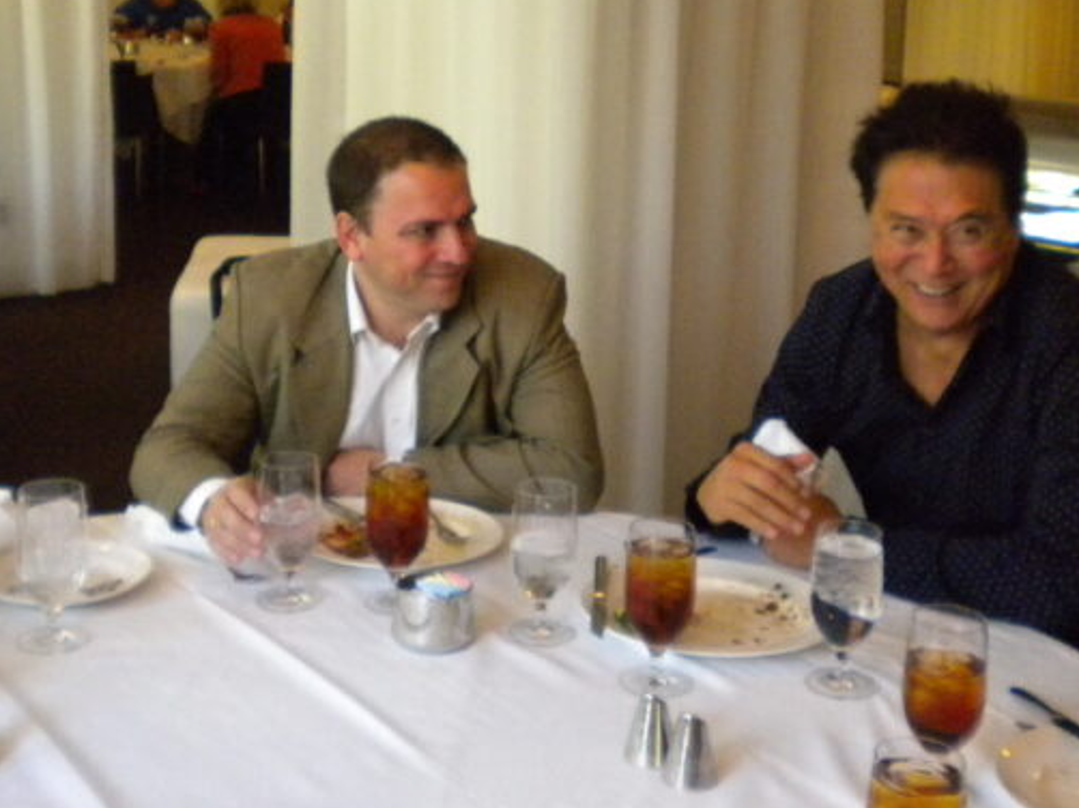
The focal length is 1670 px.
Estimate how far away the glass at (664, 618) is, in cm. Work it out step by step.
Endpoints: (660, 520), (660, 693)
Actual size ≈ 17.8 cm
Apparent size = 693 - 520 = 173 px
Depth = focal length · actual size / apparent size = 1670 · 17.8 / 173 = 171.8 cm
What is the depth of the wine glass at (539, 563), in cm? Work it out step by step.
Endpoints: (545, 477), (540, 648)
Actual size ≈ 18.5 cm
Apparent size = √((545 - 540)² + (648 - 477)²) = 171 px
Depth = focal length · actual size / apparent size = 1670 · 18.5 / 171 = 180.7 cm
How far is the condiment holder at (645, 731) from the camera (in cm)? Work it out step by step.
Endpoints: (658, 694), (643, 768)
Actual size ≈ 7.1 cm
Apparent size = √((658 - 643)² + (768 - 694)²) = 76 px
Depth = focal length · actual size / apparent size = 1670 · 7.1 / 76 = 156.0 cm
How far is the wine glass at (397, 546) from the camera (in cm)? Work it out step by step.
Endpoints: (388, 461), (388, 612)
Actual size ≈ 17.3 cm
Apparent size = 612 - 461 = 151 px
Depth = focal length · actual size / apparent size = 1670 · 17.3 / 151 = 191.3 cm
